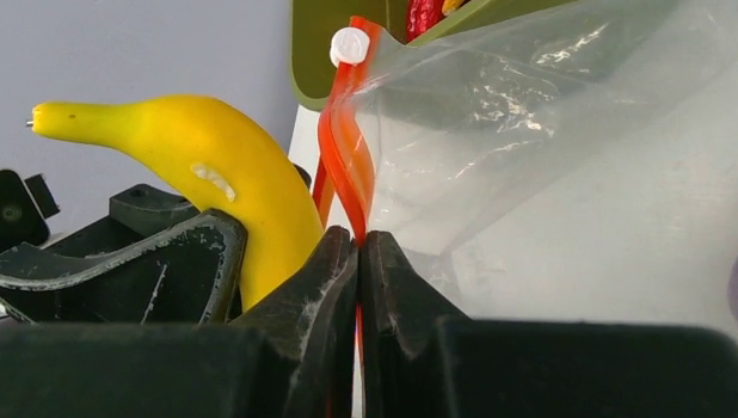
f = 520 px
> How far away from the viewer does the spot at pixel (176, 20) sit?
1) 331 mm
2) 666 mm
2) 666 mm
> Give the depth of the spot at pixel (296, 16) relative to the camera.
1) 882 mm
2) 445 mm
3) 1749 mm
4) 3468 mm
2) 445 mm
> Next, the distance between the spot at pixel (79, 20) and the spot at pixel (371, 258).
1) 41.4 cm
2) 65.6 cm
2) 65.6 cm
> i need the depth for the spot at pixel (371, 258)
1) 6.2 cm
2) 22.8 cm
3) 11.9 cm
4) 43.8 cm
3) 11.9 cm
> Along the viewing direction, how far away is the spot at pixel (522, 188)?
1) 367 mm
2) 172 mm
1) 367 mm
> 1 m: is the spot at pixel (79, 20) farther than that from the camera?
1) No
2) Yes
1) No
